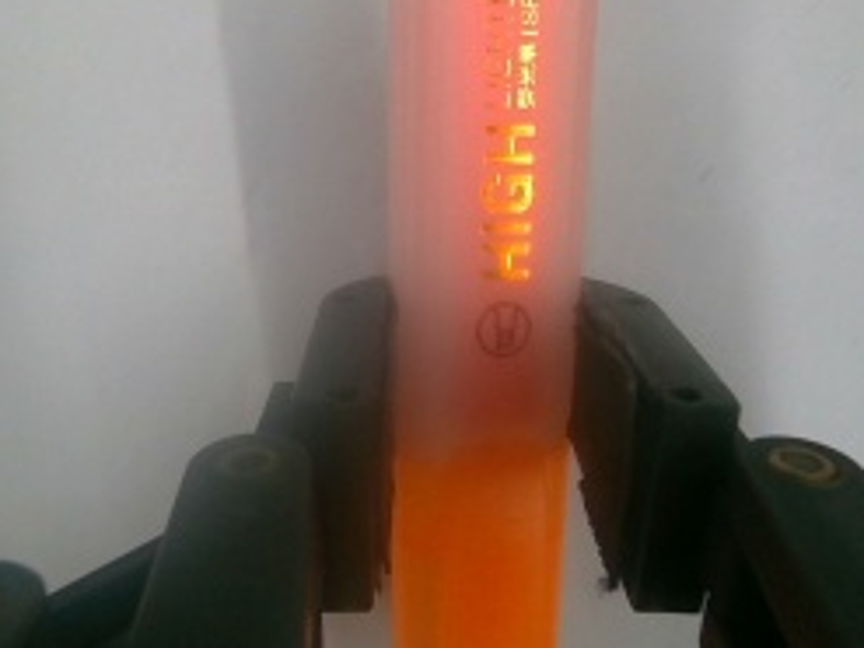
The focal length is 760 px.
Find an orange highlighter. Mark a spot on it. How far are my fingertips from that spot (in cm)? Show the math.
Where the fingertips would meet: pixel (482, 365), depth ≈ 11.2 cm
Orange highlighter: pixel (487, 253), depth ≈ 8.3 cm
Ahead = object depth − fingertip depth = 8.3 − 11.2 = -2.9 cm
Right of the fingertips ≈ -0.2 cm
Down from the fingertips ≈ -1.4 cm
Total distance = √(ahead² + right² + down²) = √((-2.9)² + (-0.2)² + (-1.4)²) = 3.2 cm
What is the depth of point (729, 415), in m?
0.072
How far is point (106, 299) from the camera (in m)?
0.126
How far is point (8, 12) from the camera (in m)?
0.122
